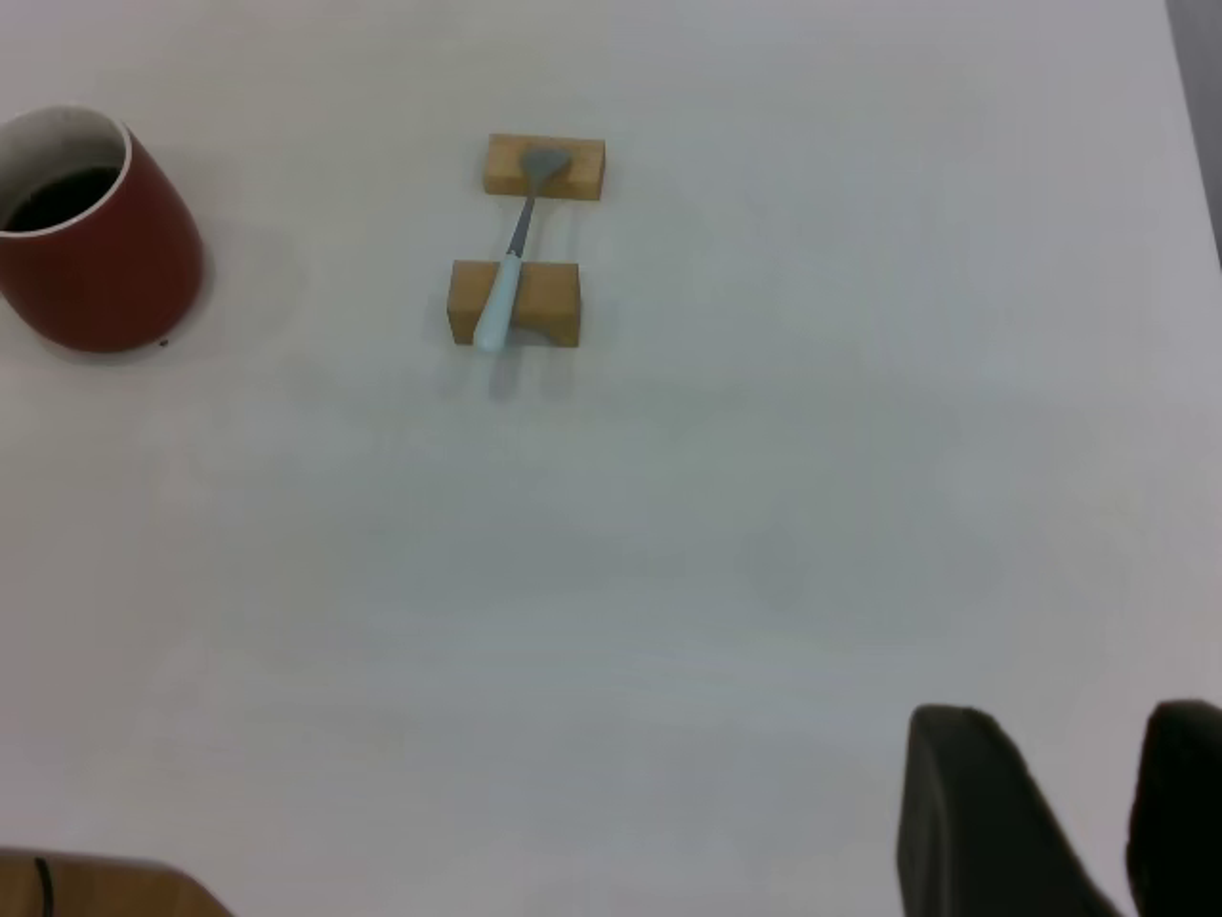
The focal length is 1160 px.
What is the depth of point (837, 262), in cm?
58.5
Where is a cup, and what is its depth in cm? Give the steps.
Position in the image: (98, 260)
Opposite edges: (102, 113), (102, 352)
Apparent size = 352 - 113 = 239 px
Real size: about 10.9 cm
Distance = focal length * real size / apparent size = 1160 * 10.9 / 239 = 52.9 cm
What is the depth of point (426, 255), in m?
0.591
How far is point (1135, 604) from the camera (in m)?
0.495
